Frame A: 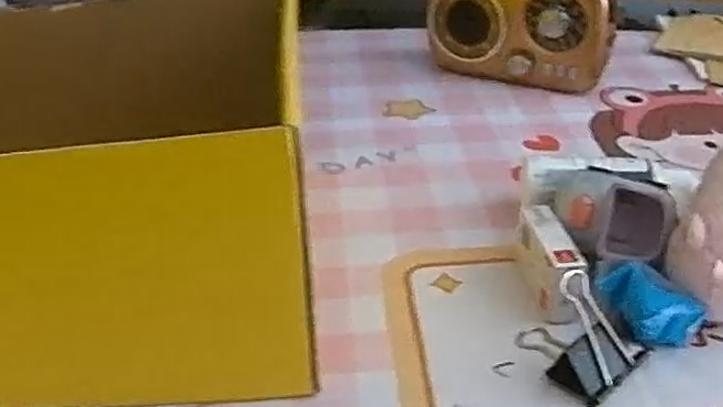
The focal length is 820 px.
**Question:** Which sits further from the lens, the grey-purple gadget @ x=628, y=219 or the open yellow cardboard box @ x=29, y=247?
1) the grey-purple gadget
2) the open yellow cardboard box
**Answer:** 1) the grey-purple gadget

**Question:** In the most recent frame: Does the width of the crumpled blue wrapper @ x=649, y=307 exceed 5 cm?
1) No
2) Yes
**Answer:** 1) No

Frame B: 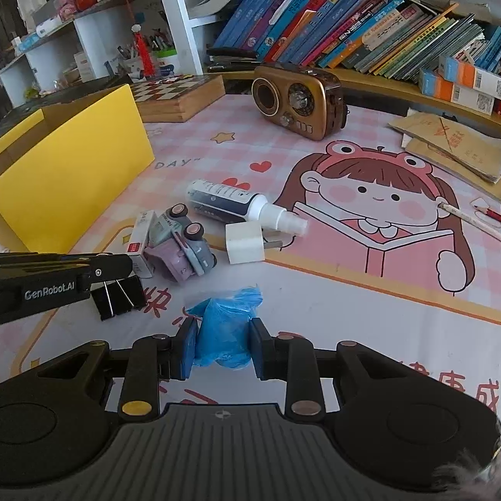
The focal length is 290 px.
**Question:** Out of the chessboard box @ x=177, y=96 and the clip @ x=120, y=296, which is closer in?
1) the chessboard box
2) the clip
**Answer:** 2) the clip

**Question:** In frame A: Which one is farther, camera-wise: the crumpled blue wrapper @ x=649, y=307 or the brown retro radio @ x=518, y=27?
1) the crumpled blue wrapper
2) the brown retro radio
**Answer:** 2) the brown retro radio

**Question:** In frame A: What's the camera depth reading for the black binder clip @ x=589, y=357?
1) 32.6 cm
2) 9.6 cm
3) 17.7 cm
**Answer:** 1) 32.6 cm

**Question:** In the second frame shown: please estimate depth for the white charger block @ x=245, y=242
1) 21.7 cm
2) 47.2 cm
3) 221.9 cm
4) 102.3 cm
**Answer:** 1) 21.7 cm

